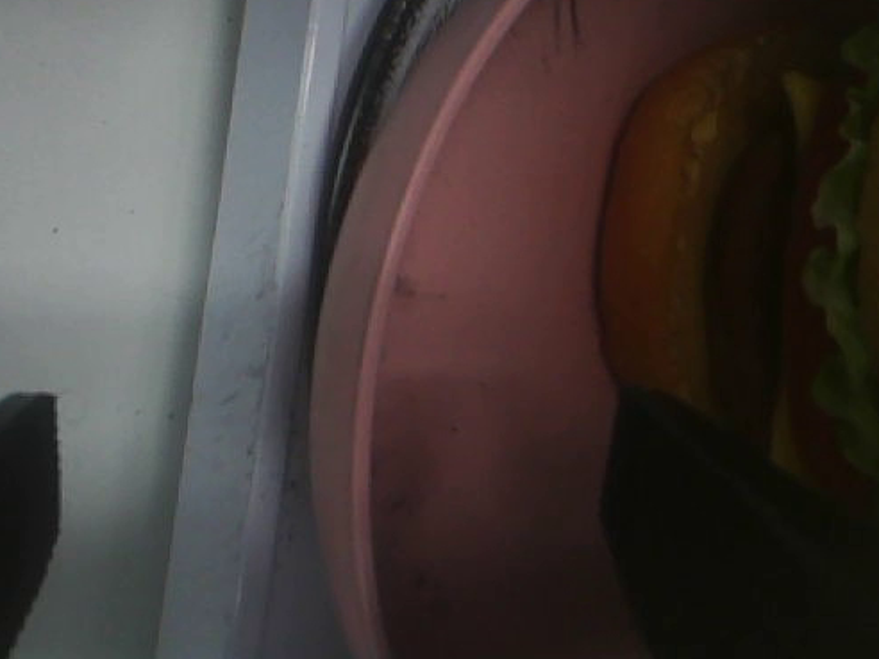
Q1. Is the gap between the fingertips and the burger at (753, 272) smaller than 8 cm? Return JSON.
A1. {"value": false}

